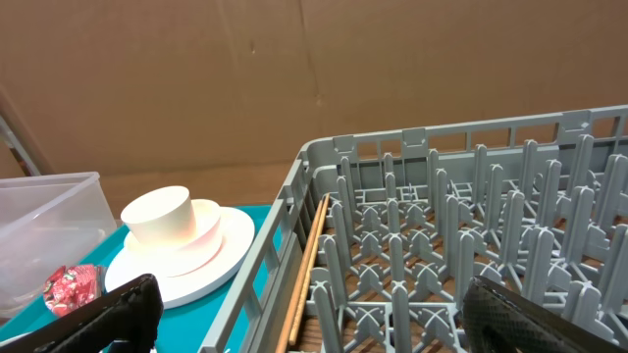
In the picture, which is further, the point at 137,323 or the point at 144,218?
the point at 144,218

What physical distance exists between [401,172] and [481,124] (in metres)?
0.119

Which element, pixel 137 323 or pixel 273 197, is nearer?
pixel 137 323

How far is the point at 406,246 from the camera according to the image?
35.5 cm

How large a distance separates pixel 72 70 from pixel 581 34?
3.195 feet

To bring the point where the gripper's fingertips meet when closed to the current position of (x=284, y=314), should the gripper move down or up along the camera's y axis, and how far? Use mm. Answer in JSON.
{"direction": "down", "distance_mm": 88}

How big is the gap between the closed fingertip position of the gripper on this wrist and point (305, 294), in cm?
22.6

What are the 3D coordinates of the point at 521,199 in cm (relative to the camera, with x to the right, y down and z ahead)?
(19.1, 2.2, 28.7)

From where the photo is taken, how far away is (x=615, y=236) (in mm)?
240

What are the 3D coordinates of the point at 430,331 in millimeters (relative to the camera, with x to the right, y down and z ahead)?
(93, 122, 246)

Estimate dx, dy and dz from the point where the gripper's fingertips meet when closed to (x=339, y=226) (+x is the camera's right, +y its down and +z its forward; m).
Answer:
(0.028, 0.017, 0.232)

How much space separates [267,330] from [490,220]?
0.267 metres

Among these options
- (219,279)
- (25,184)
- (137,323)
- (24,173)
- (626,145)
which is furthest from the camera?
(24,173)

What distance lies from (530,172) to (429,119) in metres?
0.214

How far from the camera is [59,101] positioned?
772 mm

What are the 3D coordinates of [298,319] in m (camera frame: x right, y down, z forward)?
(-0.011, 0.127, 0.280)

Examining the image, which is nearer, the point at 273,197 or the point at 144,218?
the point at 144,218

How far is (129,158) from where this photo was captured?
2.610ft

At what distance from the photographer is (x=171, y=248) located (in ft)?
1.212

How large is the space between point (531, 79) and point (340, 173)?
346mm

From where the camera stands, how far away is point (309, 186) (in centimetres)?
43.1

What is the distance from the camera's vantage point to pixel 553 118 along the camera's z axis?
38.8cm

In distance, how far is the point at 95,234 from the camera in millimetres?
489

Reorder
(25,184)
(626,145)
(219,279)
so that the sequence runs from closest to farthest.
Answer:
(219,279), (626,145), (25,184)

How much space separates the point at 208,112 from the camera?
0.672 metres

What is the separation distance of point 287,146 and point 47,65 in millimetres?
596

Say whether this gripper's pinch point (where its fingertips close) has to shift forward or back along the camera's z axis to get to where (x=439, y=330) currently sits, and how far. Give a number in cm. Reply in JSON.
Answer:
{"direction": "forward", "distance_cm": 15.2}
